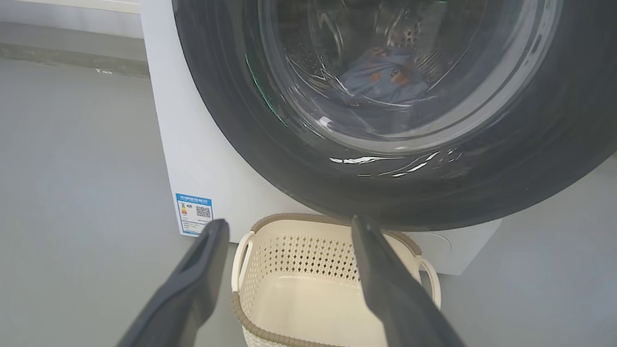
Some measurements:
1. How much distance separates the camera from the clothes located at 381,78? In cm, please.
The depth is 47.1 cm.
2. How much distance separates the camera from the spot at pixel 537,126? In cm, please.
The depth is 36.5 cm.
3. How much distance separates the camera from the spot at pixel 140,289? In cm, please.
The depth is 52.2 cm.
